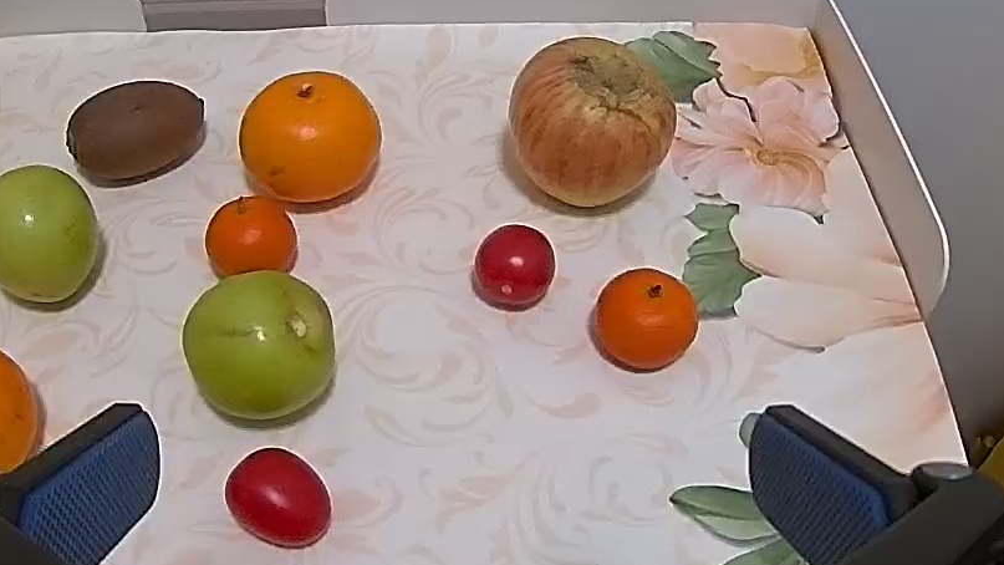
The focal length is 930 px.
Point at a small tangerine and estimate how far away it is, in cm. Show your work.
Pixel: (253, 235)
Edges: (204, 239), (295, 231)
Apparent span = √((295 - 204)² + (239 - 231)²) = 91 px
Real span ≈ 3.8 cm
Depth = focal length × real span / apparent span = 930 × 3.8 / 91 = 38.8 cm
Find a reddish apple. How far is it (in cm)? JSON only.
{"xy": [592, 121], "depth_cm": 36.9}
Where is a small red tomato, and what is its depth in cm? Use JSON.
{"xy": [278, 497], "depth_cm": 28.7}
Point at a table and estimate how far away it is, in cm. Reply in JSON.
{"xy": [536, 550], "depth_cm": 29.6}
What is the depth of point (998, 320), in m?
0.837
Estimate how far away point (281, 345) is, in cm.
30.8
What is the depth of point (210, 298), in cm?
31.7
